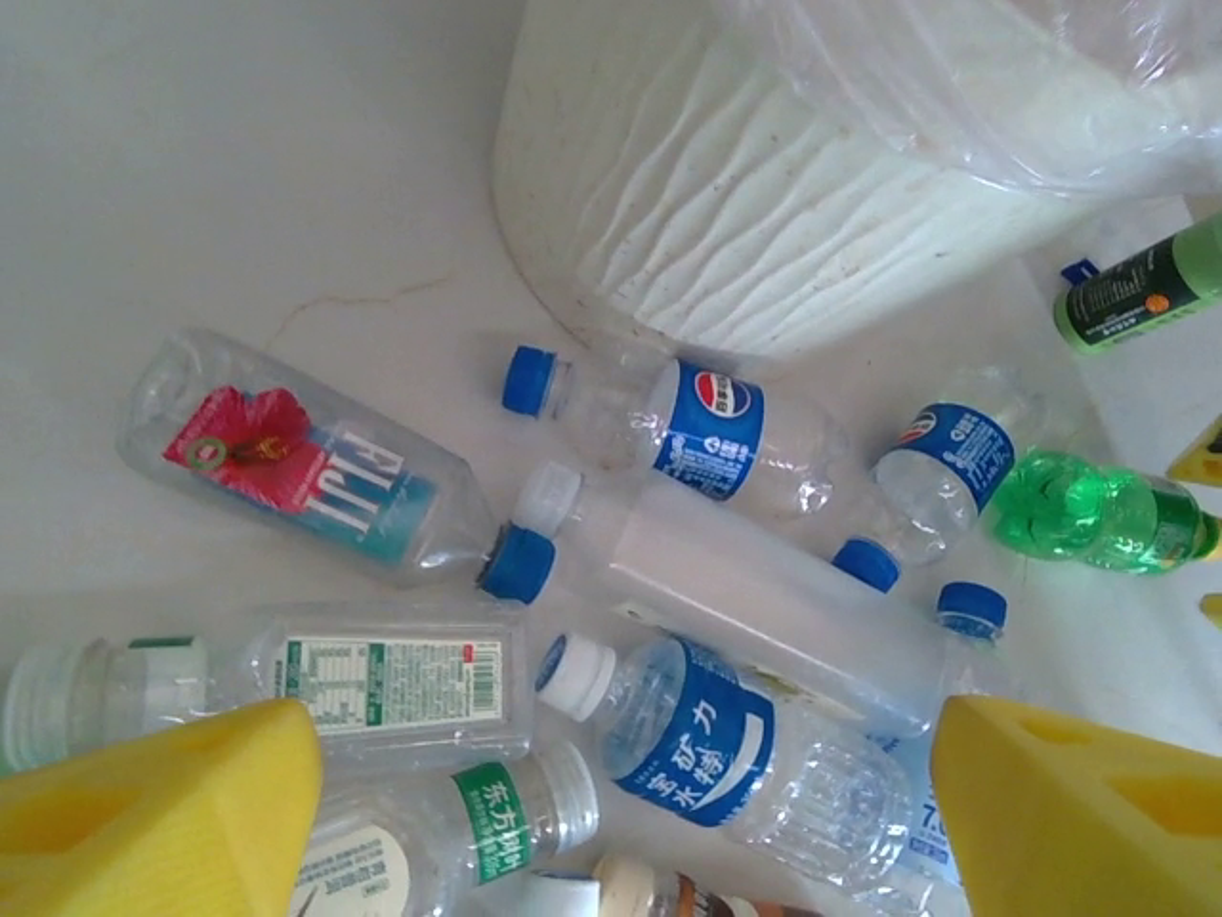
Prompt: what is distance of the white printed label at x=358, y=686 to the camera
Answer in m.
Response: 0.245 metres

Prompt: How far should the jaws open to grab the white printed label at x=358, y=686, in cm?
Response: 2.8 centimetres

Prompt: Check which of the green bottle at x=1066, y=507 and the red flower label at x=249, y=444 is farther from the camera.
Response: the green bottle

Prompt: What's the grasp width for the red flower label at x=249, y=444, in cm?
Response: 4.7 centimetres

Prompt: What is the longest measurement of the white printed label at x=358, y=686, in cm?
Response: 7.3 centimetres

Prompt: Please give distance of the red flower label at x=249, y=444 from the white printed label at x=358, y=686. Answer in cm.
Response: 9.3 centimetres

